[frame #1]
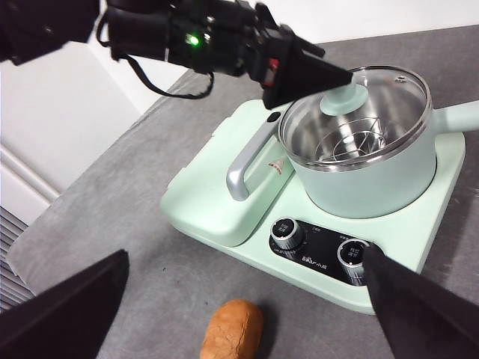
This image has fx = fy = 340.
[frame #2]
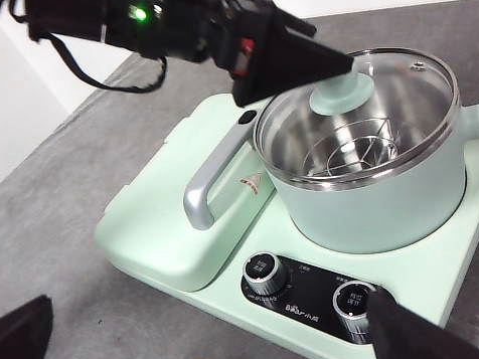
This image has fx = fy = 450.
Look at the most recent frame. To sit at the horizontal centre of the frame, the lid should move left.
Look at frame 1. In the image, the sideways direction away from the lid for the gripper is left.
